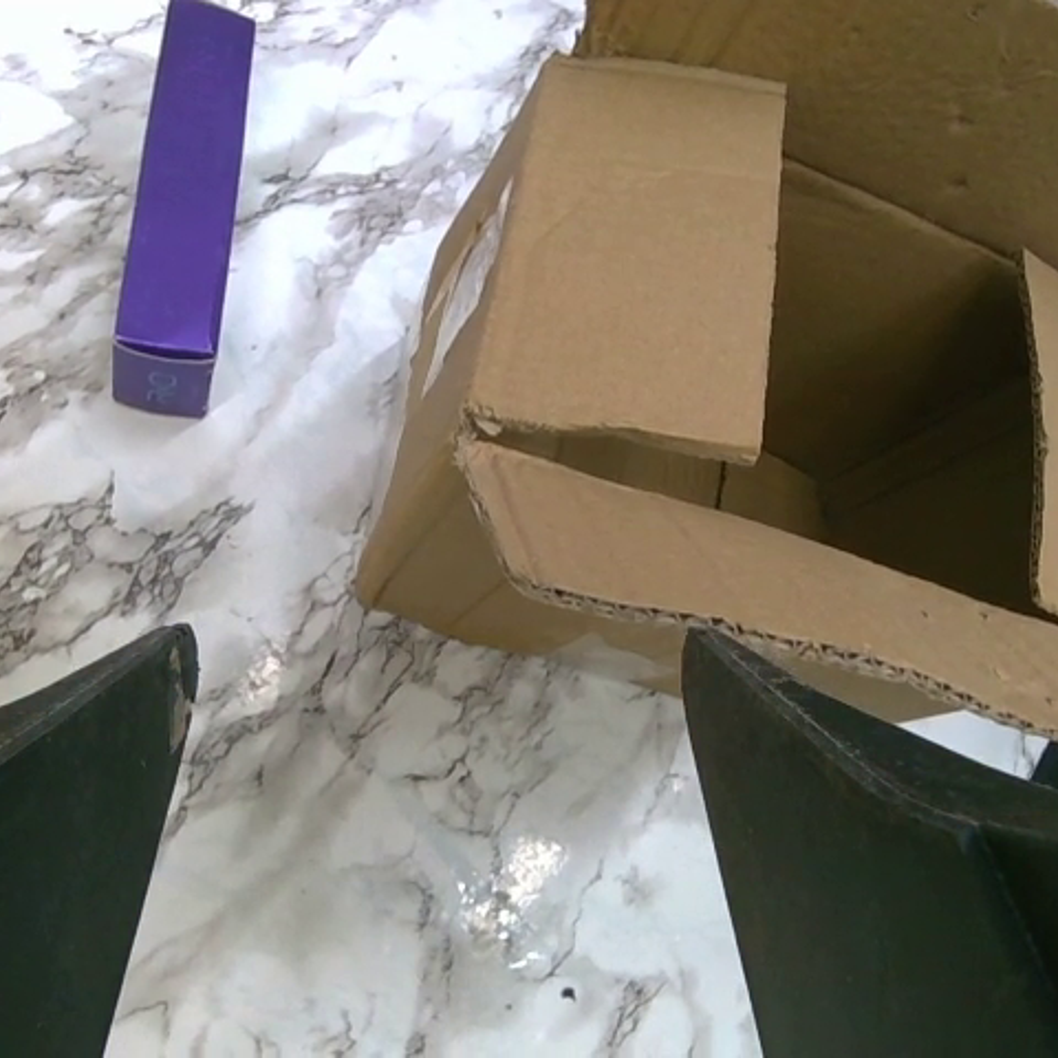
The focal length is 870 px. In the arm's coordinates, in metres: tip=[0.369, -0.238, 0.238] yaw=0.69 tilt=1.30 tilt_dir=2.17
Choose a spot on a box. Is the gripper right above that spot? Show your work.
Box: at (186, 199)
Going straight down, the gripper lands at: (282, 795)
Error right in the picture ≈ -0.067 m
Error up in the picture ≈ 0.227 m
Picture right, in the arm's axes = (cos(yaw), sin(yaw)) = (cos(0.69), sin(0.69)) = (0.771, 0.637)
Picture up, in the arm's axes = (-sin(yaw), cos(yaw)) = (-0.637, 0.771)
Move = error right · picture right + error up · picture up = -0.067 · (0.771, 0.637) + 0.227 · (-0.637, 0.771) = (-0.196, 0.132) m
Target = tip + move = (0.369, -0.238) + (-0.196, 0.132) = (0.173, -0.106) m
Distance to move = √((-0.196)² + 0.132²) = 0.236 m
Lined up (within 0.02 m)? 0.236 ≥ 0.02, so no
